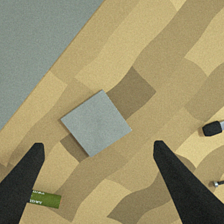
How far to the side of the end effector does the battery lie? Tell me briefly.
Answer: Looks like 7.6 centimetres to the left.
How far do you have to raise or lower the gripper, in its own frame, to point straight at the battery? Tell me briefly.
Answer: Nudge it 14.0 centimetres down.
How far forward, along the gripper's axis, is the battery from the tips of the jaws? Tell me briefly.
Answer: About 12.5 centimetres.
